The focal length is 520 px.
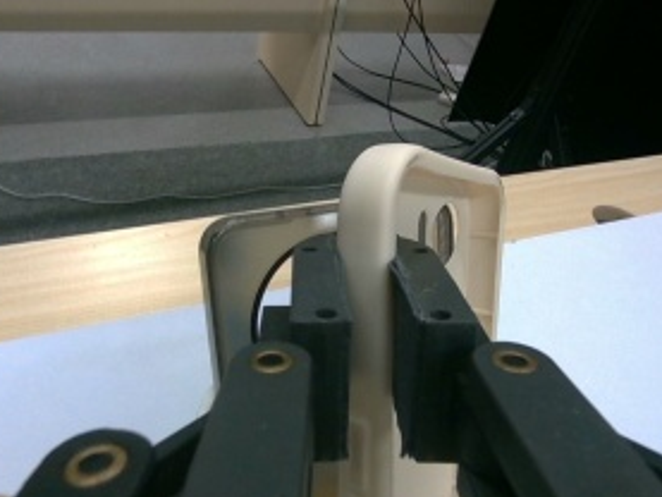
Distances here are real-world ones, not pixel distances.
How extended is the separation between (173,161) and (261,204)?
1.023ft

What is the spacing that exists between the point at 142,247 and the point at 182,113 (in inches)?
58.09

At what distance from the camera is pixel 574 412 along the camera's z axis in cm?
6.1

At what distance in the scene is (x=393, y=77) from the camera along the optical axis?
211.5cm

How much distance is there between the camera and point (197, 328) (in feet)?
0.935

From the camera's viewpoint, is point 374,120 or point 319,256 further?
point 374,120

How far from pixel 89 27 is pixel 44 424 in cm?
138.1

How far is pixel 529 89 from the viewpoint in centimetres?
144.9

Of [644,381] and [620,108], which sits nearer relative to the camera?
[644,381]

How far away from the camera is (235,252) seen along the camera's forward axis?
0.466 feet

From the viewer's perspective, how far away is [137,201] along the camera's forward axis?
1.347m

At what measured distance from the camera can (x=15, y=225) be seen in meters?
1.214

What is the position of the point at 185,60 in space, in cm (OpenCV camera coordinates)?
(-57.1, -73.5, 200.4)

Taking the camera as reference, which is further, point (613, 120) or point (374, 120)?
point (374, 120)

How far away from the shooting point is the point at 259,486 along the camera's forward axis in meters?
0.050

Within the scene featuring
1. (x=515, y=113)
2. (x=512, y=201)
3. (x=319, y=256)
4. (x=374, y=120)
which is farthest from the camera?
(x=374, y=120)

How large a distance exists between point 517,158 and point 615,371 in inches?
51.65

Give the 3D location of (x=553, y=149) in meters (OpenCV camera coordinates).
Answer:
(0.622, -0.278, 1.463)

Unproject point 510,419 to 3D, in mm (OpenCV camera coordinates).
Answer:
(21, 20, 60)

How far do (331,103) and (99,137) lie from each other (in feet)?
2.692

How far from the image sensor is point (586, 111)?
1371 millimetres

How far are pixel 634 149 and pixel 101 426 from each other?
1.363 m

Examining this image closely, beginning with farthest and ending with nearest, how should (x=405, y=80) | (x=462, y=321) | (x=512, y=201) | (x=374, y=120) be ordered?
(x=405, y=80) → (x=374, y=120) → (x=512, y=201) → (x=462, y=321)
